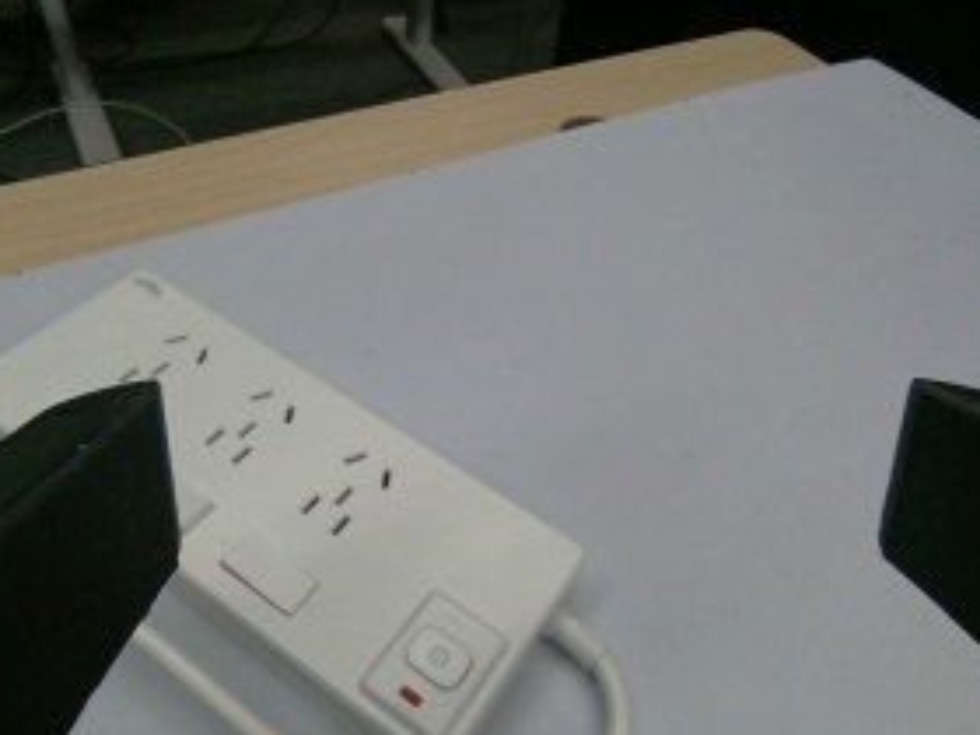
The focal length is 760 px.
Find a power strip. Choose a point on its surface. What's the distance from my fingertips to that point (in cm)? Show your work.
Where the fingertips would meet: pixel (547, 416), depth ≈ 11.2 cm
Power strip: pixel (362, 558), depth ≈ 24.1 cm
Forward = object depth − fingertip depth = 24.1 − 11.2 = 12.9 cm
Right of the fingertips ≈ -4.7 cm
Down from the fingertips ≈ 4.7 cm
Straight-line distance = √(forward² + right² + down²) = √(12.9² + (-4.7)² + 4.7²) = 14.5 cm
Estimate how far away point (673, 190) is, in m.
0.427
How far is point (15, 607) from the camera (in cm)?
6.5
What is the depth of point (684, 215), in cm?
41.4
